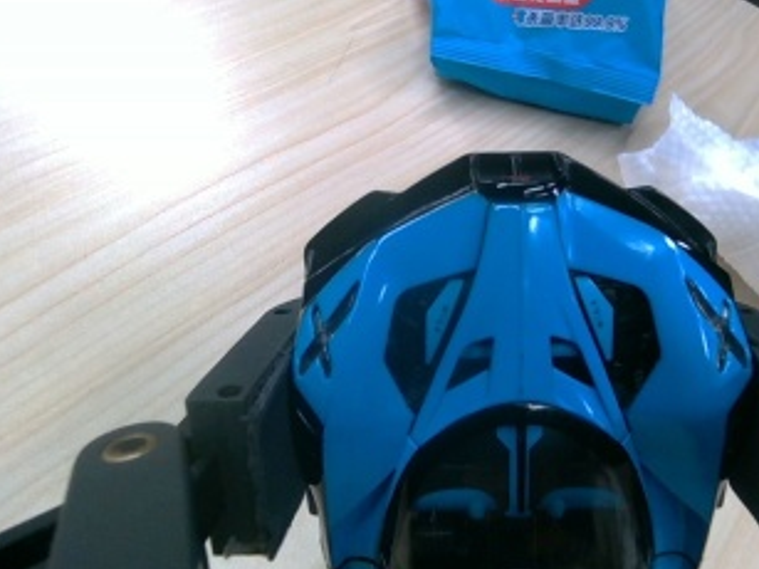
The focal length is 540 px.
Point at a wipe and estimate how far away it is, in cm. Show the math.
Position in the image: (562, 53)
Opposite edges: (433, 60), (658, 60)
Size in the image = 658 - 433 = 225 px
True size ~ 10.6 cm
Depth = focal length * true size / size in the image = 540 * 10.6 / 225 = 25.4 cm
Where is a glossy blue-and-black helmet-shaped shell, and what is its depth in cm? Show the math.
Position in the image: (522, 350)
Opposite edges: (292, 371), (750, 371)
Size in the image = 750 - 292 = 458 px
True size ~ 6.2 cm
Depth = focal length * true size / size in the image = 540 * 6.2 / 458 = 7.3 cm
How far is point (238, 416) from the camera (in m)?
0.067
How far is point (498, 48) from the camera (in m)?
0.256
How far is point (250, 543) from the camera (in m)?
0.071
